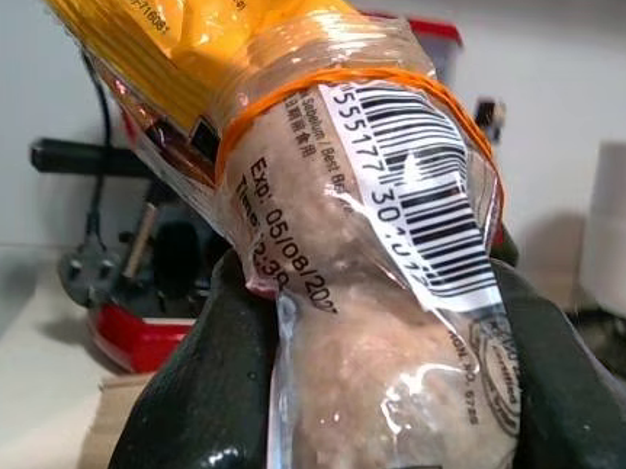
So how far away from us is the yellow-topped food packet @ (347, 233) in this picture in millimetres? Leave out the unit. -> 62
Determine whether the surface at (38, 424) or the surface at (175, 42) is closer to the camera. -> surface at (175, 42)
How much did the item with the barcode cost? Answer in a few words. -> Can't tell from the photo.
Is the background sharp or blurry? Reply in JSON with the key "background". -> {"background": "blurry"}
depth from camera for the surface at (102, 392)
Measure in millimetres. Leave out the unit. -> 397
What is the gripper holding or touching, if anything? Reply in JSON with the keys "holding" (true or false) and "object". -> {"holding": true, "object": "clear plastic food packet with a barcode"}
